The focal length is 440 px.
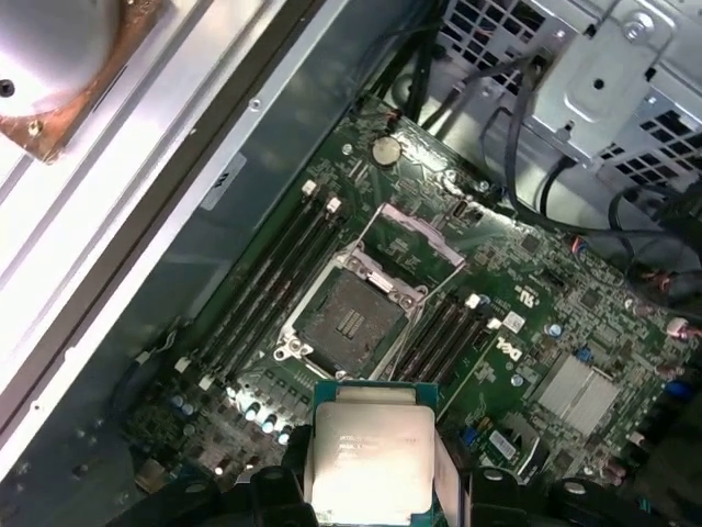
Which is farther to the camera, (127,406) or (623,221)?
(623,221)

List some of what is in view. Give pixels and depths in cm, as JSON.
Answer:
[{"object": "cpu", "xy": [370, 455], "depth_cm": 15.2}, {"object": "open black-framed socket", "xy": [349, 325], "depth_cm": 30.8}]

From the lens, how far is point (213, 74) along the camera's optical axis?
33.5 cm

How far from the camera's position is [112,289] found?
159 mm

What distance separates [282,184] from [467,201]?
0.13 metres

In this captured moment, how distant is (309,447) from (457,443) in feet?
0.16

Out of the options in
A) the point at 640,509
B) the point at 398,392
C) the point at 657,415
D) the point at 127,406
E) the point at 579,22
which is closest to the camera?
the point at 640,509

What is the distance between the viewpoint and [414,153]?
313 millimetres

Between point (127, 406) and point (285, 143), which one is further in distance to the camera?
point (127, 406)

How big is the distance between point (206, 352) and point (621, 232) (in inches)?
11.75

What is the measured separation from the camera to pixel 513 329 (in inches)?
12.26

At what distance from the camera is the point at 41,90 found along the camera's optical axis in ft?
1.00

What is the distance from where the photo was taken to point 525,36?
26.2 centimetres

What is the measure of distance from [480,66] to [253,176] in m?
0.20

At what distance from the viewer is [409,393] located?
0.16m

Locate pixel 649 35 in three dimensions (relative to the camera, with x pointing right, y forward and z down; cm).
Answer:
(16.2, 23.2, -12.6)

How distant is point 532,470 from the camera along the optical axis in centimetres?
24.1

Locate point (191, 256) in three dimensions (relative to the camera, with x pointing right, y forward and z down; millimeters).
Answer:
(-83, 229, -7)
